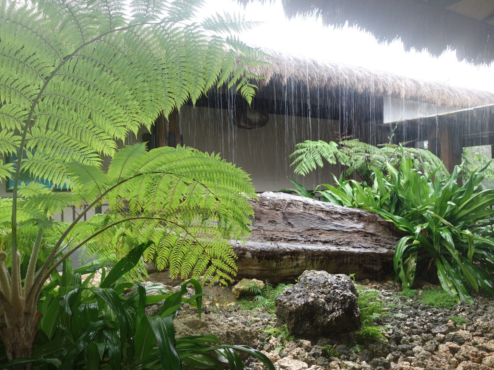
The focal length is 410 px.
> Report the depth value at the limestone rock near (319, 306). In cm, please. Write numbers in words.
Two hundred fifty-nine centimetres.
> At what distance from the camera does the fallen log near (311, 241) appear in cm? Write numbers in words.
Three hundred forty-seven centimetres.
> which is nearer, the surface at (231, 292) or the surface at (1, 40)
The surface at (1, 40).
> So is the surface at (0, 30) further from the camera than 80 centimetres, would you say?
Yes.
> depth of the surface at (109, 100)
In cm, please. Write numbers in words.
One hundred ninety-four centimetres.
